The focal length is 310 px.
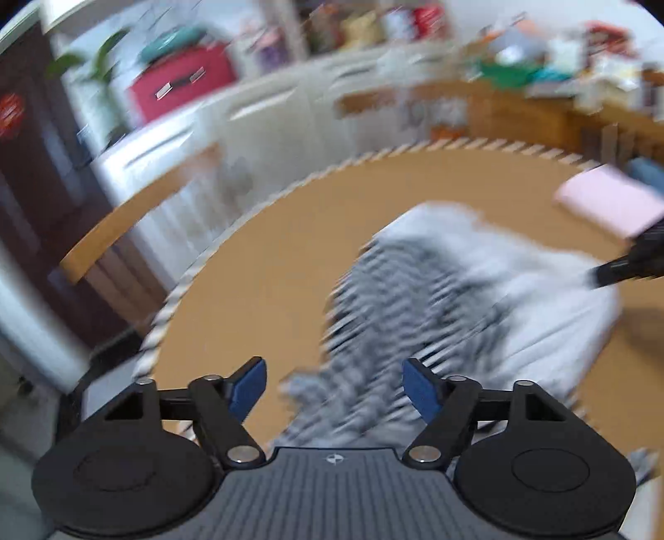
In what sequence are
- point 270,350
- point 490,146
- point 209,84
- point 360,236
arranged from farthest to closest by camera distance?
point 209,84 → point 490,146 → point 360,236 → point 270,350

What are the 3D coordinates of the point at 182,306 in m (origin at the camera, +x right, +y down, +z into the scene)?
(-0.225, 0.028, 0.417)

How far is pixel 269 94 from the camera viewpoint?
1.000 metres

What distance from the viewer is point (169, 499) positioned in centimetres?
4.1

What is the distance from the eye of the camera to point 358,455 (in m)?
0.060

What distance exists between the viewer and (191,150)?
38.94 inches

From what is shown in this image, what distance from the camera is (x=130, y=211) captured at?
0.579m

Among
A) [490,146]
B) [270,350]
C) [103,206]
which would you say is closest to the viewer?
[270,350]

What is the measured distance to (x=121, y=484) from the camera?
0.041 m

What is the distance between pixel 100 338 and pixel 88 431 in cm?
223.4

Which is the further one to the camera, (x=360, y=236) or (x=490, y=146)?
(x=490, y=146)

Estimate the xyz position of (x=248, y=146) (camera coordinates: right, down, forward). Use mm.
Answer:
(-338, -544, 1078)

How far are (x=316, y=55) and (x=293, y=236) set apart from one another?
1074 mm

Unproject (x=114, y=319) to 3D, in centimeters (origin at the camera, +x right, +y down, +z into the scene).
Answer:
(-143.0, 20.7, 162.9)

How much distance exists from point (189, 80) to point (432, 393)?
1228mm

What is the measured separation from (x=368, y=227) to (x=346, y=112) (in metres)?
0.512

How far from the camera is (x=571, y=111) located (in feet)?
2.042

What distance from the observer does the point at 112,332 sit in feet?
5.470

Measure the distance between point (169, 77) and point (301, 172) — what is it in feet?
2.234

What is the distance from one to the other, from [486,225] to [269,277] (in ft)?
0.985

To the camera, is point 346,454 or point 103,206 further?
point 103,206

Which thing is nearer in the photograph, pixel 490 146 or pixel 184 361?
pixel 184 361

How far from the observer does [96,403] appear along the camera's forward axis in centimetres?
137.0
